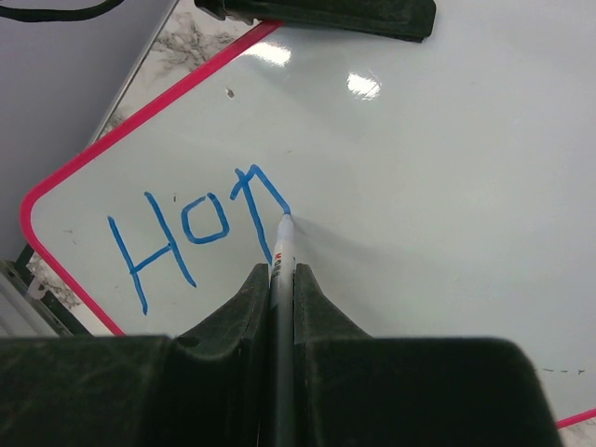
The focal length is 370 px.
> Can you measure the spot at pixel 294,183 to the white marker at 282,251?
2 inches
> Please report the distance between the lens and the white marker at 282,251.
6 inches
> Say the depth of the spot at pixel 145,291.
8 inches
> What distance separates the spot at pixel 107,33 from the camera?
19 inches
> Is the spot at pixel 327,352 more remote from the camera than the spot at pixel 294,183?
nope
> Compare the depth of the spot at pixel 24,125 and the spot at pixel 352,185. Which is farther?
the spot at pixel 24,125
> the depth at the spot at pixel 3,231?
19 inches
> What's the straight distance from the spot at pixel 145,291 over to the spot at pixel 327,352?
8 inches
